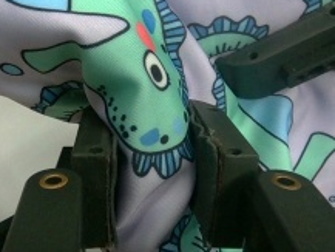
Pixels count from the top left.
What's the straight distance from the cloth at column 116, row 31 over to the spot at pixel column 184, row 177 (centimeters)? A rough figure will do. The spot at pixel column 184, row 177 lies at a distance from the cloth at column 116, row 31 of about 4cm.
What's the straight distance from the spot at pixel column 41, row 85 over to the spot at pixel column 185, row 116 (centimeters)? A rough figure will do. The spot at pixel column 185, row 116 lies at a distance from the spot at pixel column 41, row 85 of about 4cm.
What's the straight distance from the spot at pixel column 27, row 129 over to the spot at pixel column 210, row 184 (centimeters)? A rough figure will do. The spot at pixel column 210, row 184 lies at a distance from the spot at pixel column 27, row 129 of about 23cm.
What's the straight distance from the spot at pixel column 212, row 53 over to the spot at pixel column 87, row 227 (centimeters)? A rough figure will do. The spot at pixel column 87, row 227 lies at a distance from the spot at pixel column 212, row 53 of about 7cm.
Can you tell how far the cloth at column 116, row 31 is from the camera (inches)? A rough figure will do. The camera is separated from the cloth at column 116, row 31 by 3in.
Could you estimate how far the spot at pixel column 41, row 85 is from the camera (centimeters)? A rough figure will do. The range from the camera to the spot at pixel column 41, row 85 is 8cm.
